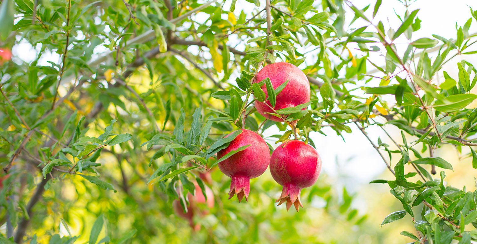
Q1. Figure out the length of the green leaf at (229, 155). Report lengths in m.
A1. Best guess, 0.062 m.

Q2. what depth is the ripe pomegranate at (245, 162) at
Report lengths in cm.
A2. Approximately 59.3 cm.

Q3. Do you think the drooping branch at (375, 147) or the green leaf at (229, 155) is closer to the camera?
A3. The green leaf is closest.

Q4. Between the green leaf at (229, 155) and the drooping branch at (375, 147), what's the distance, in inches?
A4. Roughly 10.3 in in a straight line.

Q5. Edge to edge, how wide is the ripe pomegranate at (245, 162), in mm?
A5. Approximately 71 mm.

